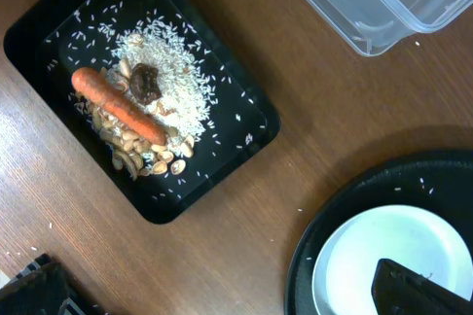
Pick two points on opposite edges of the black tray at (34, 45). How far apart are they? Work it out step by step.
Real size: about 19.2 cm
Edge pixels: (76, 137), (207, 26)
Apparent size = sqrt((207 - 76)^2 + (137 - 26)^2) = 172 px
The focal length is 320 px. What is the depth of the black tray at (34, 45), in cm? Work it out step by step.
Distance = focal length * real size / apparent size = 320 * 19.2 / 172 = 35.7 cm
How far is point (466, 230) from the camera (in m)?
0.377
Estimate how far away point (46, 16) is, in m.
0.346
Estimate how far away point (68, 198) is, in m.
0.389
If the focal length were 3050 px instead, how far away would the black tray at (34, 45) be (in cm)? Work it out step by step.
Distance = focal length * real size / apparent size = 3050 * 19.2 / 172 = 340.5 cm
